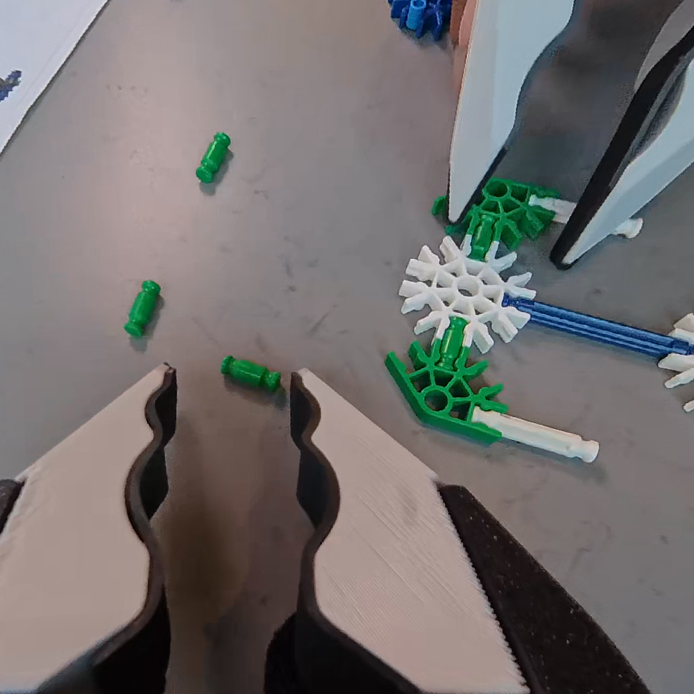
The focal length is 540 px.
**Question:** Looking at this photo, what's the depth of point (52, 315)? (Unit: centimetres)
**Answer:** Somewhere near 16.0 centimetres.

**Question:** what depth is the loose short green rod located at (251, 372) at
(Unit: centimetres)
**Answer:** 15.3 centimetres.

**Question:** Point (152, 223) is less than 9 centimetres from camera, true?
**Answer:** no

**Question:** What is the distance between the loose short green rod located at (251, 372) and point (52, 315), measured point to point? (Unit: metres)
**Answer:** Approximately 0.069 metres.

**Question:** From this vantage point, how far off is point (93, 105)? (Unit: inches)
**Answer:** Roughly 7.9 inches from the viewpoint.

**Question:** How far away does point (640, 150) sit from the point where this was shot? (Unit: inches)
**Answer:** Its depth is about 6.4 inches.

